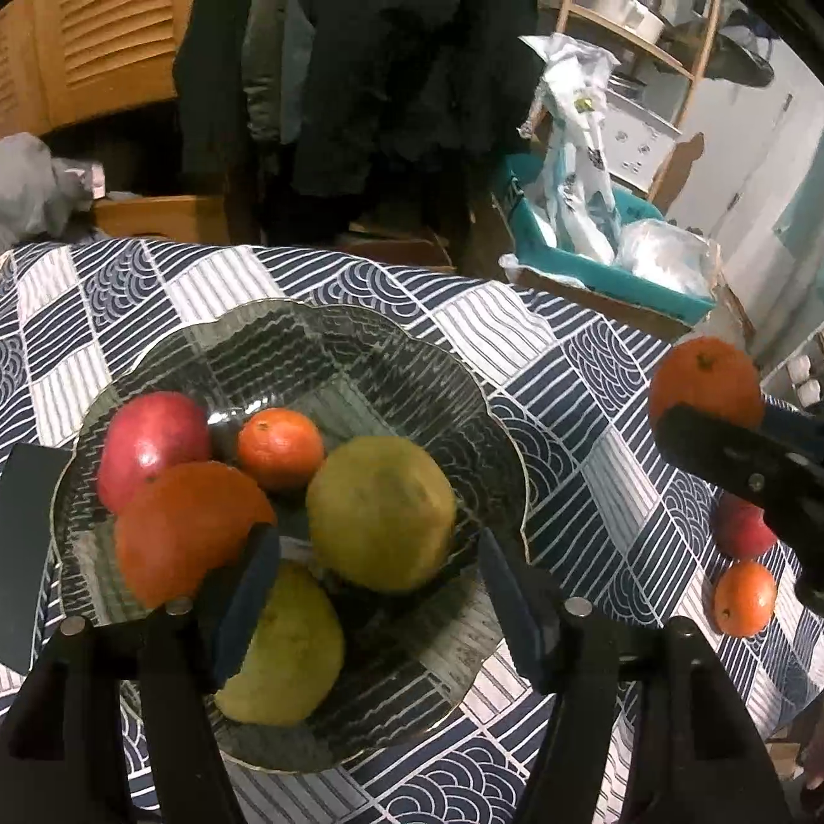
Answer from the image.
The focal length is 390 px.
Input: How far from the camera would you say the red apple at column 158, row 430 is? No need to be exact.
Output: 16 centimeters
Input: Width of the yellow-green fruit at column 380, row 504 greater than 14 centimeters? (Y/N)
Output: N
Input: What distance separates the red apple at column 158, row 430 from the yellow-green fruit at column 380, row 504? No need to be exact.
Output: 11 centimeters
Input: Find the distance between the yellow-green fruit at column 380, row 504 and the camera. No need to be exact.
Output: 15 centimeters
